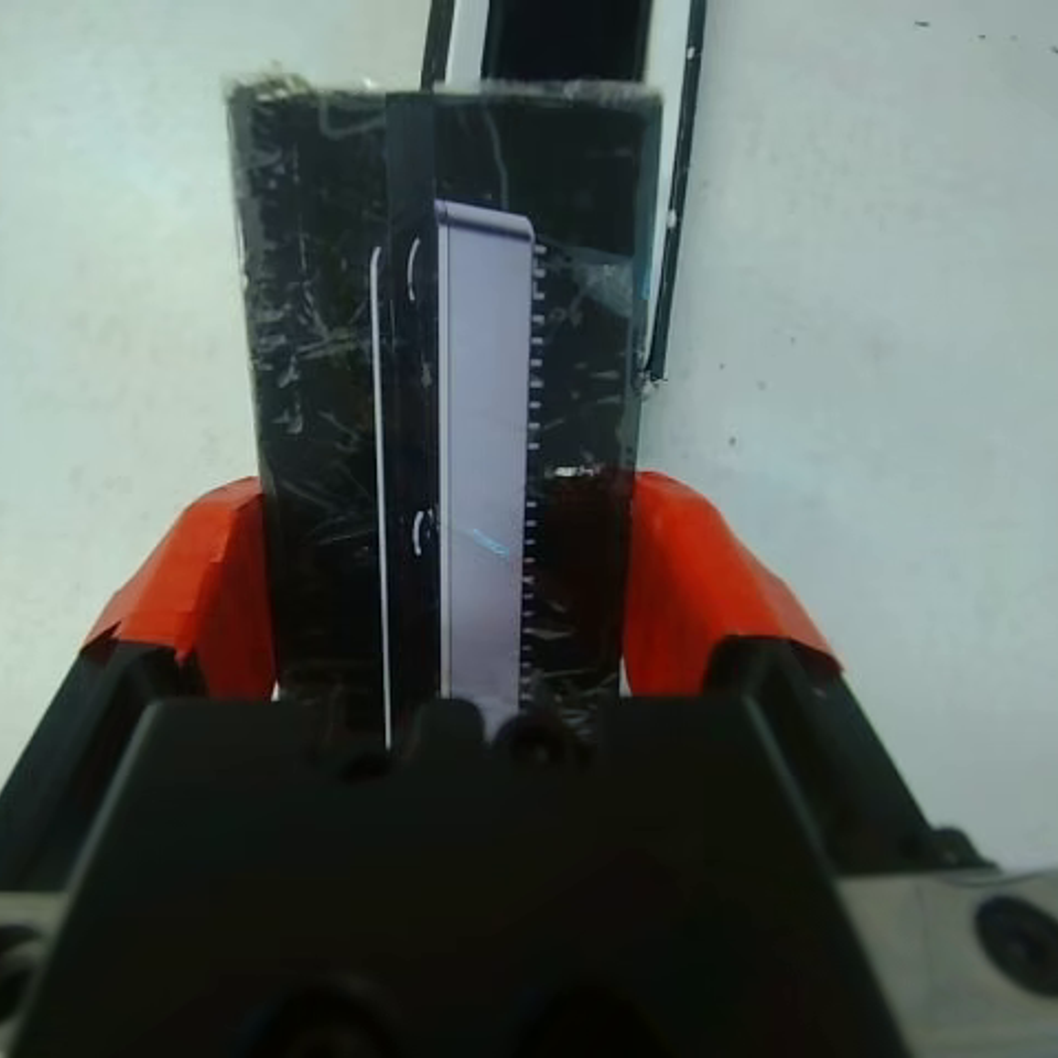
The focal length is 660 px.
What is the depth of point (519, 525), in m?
0.103
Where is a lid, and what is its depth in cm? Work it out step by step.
Pixel: (448, 265)
Edges: (257, 410), (636, 414)
Size in the image = √((636 - 257)² + (414 - 410)²) = 379 px
Actual size ≈ 5.7 cm
Distance = focal length × actual size / size in the image = 660 × 5.7 / 379 = 9.9 cm
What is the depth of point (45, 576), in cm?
14.0
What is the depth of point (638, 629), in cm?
10.8
